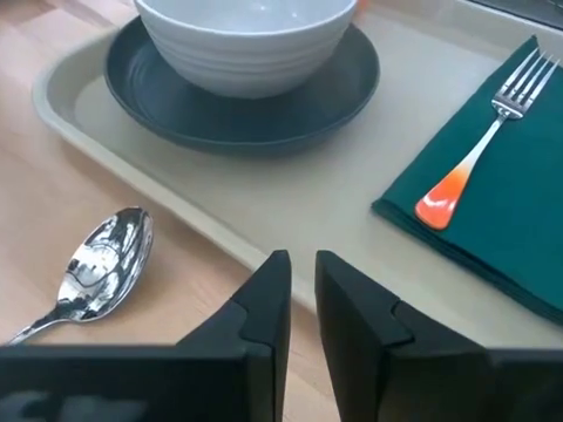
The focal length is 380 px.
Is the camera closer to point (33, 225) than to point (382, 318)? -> No
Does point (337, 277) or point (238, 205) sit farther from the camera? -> Point (238, 205)
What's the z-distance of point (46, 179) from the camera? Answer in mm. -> Approximately 238 millimeters
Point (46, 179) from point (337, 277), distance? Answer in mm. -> Approximately 226 millimeters
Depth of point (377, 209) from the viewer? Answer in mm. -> Approximately 236 millimeters
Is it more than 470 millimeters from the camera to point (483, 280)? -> No
